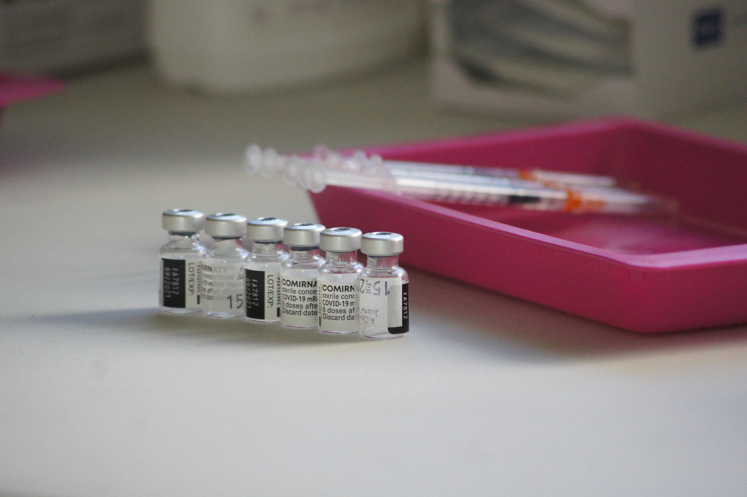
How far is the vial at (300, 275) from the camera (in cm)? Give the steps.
Opposite edges: (306, 222), (296, 327)
Actual span ≈ 3.4 cm
Span in the image = √((306 - 296)² + (327 - 222)²) = 105 px
Focal length ≈ 6170 px
Distance from the camera = focal length · actual span / span in the image = 6170 · 3.4 / 105 = 199.8 cm
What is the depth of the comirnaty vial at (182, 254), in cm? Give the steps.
Opposite edges: (182, 208), (180, 313)
Actual span ≈ 3.5 cm
Span in the image = √((182 - 180)² + (313 - 208)²) = 105 px
Distance from the camera = focal length · actual span / span in the image = 6170 · 3.5 / 105 = 205.7 cm
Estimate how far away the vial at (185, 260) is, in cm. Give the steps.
Opposite edges: (183, 209), (182, 313)
Actual span ≈ 3.5 cm
Span in the image = √((183 - 182)² + (313 - 209)²) = 104 px
Distance from the camera = focal length · actual span / span in the image = 6170 · 3.5 / 104 = 207.6 cm
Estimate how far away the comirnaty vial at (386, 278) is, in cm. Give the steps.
Opposite edges: (383, 231), (383, 338)
Actual span ≈ 3.5 cm
Span in the image = 338 - 231 = 107 px
Distance from the camera = focal length · actual span / span in the image = 6170 · 3.5 / 107 = 201.8 cm
